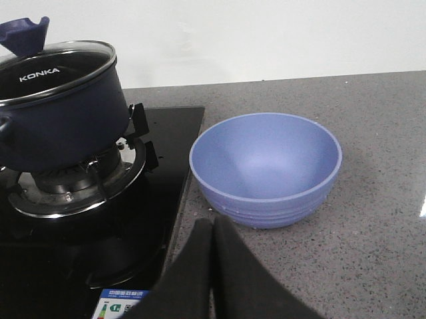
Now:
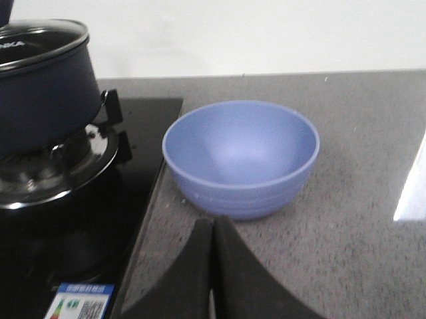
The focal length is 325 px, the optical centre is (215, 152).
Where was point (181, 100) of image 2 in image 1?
[203, 108]
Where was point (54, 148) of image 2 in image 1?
[89, 164]
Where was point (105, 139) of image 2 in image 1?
[133, 150]
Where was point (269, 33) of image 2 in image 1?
[288, 39]
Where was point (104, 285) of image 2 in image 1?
[142, 290]
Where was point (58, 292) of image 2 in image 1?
[101, 297]
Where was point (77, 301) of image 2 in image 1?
[119, 305]
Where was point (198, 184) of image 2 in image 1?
[225, 196]
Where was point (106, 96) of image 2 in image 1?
[133, 109]
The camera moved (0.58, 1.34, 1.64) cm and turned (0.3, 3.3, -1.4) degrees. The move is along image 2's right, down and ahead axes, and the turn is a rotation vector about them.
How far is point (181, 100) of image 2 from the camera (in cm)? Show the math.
In image 1: (203, 108)
Lens distortion: small
Without the rotation = (203, 108) rotated by (-0.3, -3.3, 1.4) degrees = (185, 109)
Disparity in y = 109 − 100 = 9 px, too small to triangulate
Estimated depth ≈ 54.5 cm
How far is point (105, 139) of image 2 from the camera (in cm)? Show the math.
In image 1: (133, 150)
Lens distortion: small
Without the rotation = (133, 150) rotated by (-0.3, -3.3, 1.4) degrees = (113, 149)
Disparity in y = 149 − 139 = 10 px
Pixels from centre = 149 − 152 = -3 px
Depth = (focal length × move down − pixels from centre × move ahead) ÷ disparity = (325 × 1.34 − (-3) × 1.64) ÷ 10 = (435.5 − (-4.92)) ÷ 10 = 440.42 ÷ 10 = 44.0 cm
